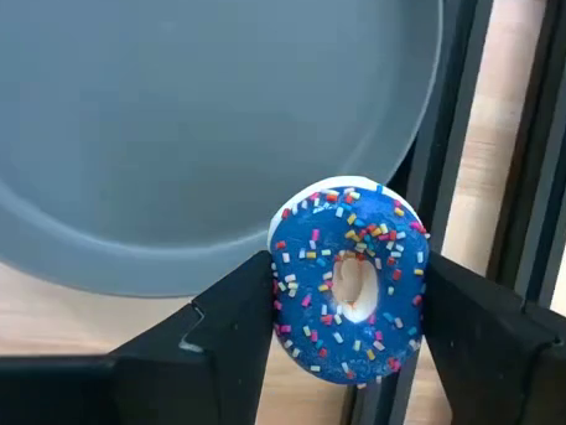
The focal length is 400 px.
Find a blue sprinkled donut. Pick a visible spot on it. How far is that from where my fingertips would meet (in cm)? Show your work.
Where the fingertips would meet: at (353, 272), depth ~ 10.9 cm
Blue sprinkled donut: at (348, 236), depth ~ 9.6 cm
Ahead = object depth - fingertip depth = 9.6 - 10.9 = -1.3 cm
Right of the fingertips ~ -0.2 cm
Down from the fingertips ~ -1.1 cm
Total distance = sqrt(ahead**2 + right**2 + down**2) = sqrt((-1.3)**2 + (-0.2)**2 + (-1.1)**2) = 1.7 cm
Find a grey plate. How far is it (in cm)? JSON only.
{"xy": [139, 107], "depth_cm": 15.0}
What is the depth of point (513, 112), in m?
0.177
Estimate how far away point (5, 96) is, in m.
0.141
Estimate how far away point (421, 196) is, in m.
0.156
